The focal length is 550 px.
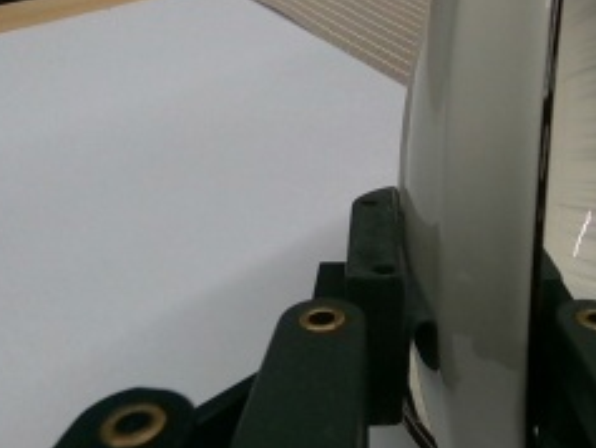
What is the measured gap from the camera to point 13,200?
28.0cm

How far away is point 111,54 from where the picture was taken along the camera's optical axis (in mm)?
385

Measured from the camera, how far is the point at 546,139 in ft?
0.21

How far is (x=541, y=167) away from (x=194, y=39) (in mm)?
374

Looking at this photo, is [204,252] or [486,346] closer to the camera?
[486,346]

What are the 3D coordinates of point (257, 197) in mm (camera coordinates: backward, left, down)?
(-279, 19, -13)

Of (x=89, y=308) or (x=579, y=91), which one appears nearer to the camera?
(x=579, y=91)

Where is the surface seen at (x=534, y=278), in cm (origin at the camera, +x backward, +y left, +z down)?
(-6.7, -3.0, 0.7)

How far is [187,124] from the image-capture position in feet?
1.06

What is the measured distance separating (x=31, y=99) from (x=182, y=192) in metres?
0.13

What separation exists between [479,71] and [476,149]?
1.0 cm

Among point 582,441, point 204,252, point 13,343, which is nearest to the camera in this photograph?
point 582,441

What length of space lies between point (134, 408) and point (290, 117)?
0.913 feet

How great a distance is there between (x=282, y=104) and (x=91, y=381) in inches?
7.69

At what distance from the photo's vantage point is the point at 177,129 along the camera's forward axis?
32.1cm

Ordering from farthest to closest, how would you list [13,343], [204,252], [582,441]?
1. [204,252]
2. [13,343]
3. [582,441]

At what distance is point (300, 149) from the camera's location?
1.007 ft

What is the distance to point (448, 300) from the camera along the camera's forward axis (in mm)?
73

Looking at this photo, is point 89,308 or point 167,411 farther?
point 89,308

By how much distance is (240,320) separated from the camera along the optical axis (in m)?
0.23

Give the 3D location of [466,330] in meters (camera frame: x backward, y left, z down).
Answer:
(-0.073, -0.023, 0.015)

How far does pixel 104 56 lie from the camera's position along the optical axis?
15.07 inches

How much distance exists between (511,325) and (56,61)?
0.38 meters
